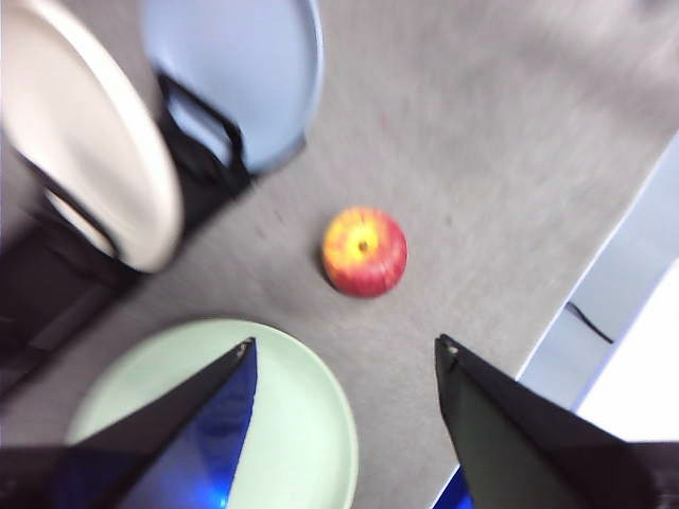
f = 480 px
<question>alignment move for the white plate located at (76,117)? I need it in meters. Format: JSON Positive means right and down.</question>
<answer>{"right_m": -0.207, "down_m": -0.041}</answer>
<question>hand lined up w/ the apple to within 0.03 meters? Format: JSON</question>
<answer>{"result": false}</answer>
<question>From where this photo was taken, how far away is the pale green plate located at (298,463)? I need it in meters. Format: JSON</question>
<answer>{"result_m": 0.358}</answer>
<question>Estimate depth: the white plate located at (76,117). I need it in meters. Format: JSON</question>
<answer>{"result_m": 0.371}</answer>
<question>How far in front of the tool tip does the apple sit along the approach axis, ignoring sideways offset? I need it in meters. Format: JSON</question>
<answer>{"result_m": 0.247}</answer>
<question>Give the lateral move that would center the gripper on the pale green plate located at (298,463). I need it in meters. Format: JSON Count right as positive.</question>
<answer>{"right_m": -0.036}</answer>
